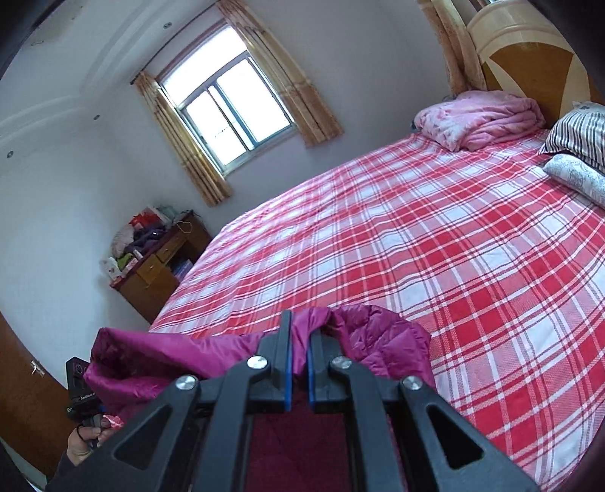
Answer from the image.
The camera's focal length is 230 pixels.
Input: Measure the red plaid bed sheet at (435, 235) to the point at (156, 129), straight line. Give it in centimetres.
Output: 287.5
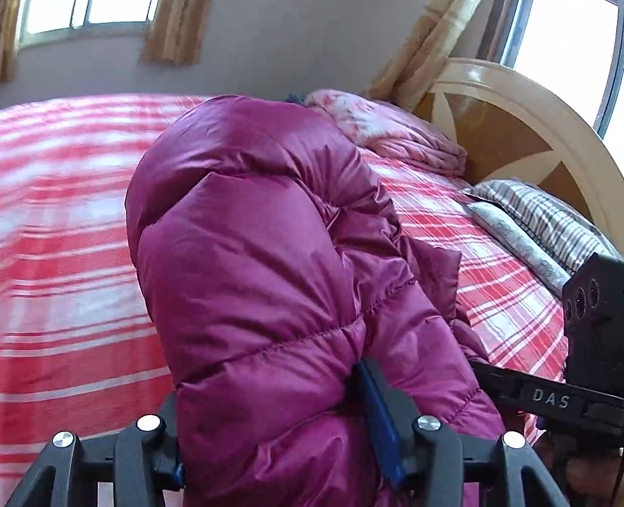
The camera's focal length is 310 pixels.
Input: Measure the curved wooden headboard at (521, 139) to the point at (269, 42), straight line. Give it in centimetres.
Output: 172.0
